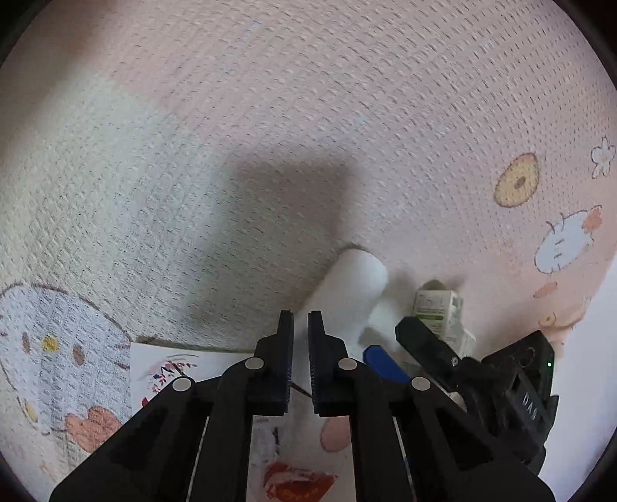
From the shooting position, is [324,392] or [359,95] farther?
[359,95]

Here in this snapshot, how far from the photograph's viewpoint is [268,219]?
190 millimetres

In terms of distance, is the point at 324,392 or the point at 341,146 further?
the point at 341,146

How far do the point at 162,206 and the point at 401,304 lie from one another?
0.26 metres

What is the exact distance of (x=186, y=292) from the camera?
5.98 inches

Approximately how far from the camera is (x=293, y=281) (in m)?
0.20

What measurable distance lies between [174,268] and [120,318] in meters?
0.06

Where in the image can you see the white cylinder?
[347,294]

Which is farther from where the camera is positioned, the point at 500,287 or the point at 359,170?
the point at 500,287

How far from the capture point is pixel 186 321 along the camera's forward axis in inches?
5.84

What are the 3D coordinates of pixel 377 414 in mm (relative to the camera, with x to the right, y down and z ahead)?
(21, 45, 55)

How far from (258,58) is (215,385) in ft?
0.72

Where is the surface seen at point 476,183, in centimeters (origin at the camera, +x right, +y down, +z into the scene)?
(16.7, -7.3, 17.9)

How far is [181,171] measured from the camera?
160mm

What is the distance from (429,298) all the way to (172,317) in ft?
0.86

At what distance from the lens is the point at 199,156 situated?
6.63 inches

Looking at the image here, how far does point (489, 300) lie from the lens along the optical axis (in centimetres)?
30.9

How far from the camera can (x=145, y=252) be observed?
5.50 inches
